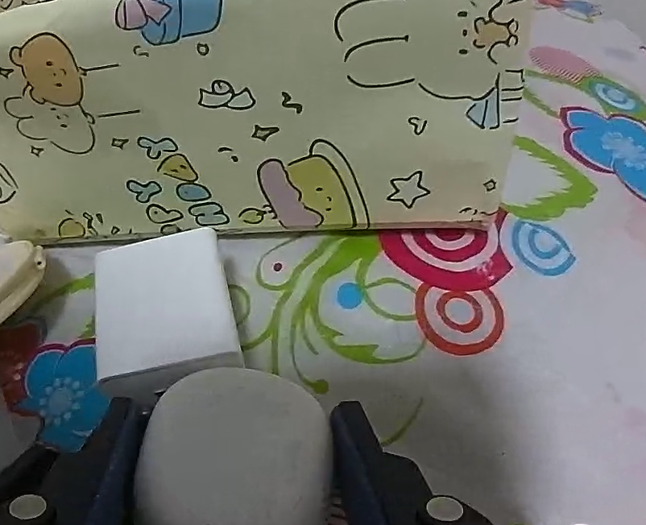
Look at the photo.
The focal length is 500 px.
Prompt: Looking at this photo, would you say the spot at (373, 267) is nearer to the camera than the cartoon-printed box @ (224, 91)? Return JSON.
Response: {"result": false}

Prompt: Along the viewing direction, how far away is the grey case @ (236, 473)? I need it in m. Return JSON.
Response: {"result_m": 0.096}

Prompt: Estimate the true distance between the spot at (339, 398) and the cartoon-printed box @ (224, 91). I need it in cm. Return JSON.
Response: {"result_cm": 9.0}

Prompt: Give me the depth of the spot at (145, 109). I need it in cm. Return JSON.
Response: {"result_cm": 13.1}

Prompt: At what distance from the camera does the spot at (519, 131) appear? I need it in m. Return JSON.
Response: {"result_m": 0.225}

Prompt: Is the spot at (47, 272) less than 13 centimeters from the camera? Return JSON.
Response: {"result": false}

